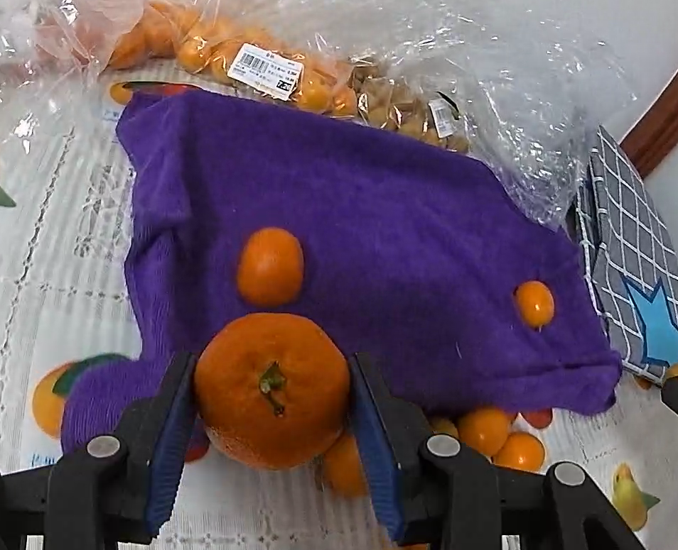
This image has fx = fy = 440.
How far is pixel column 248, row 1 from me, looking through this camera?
13.0 in
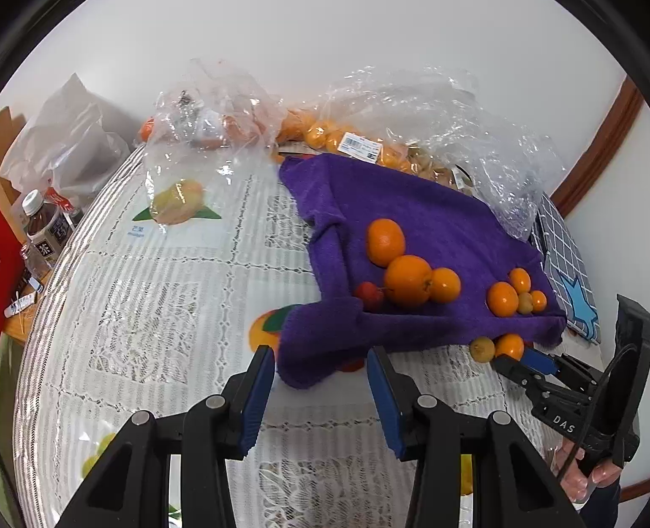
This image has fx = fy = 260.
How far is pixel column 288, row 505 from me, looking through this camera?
3.9 in
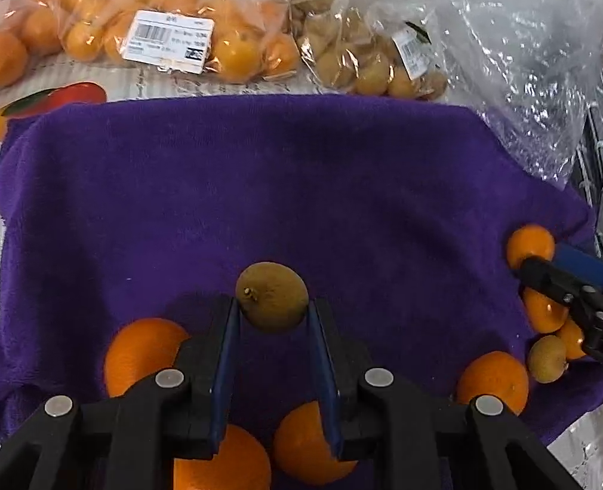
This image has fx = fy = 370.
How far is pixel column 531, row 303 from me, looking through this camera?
7.4 in
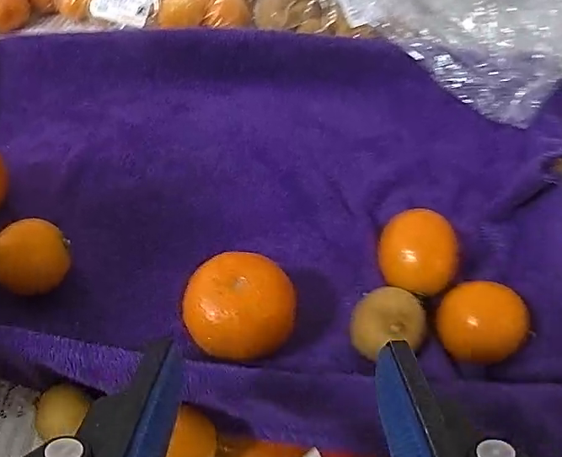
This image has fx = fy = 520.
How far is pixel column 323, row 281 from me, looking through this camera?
8.4 in
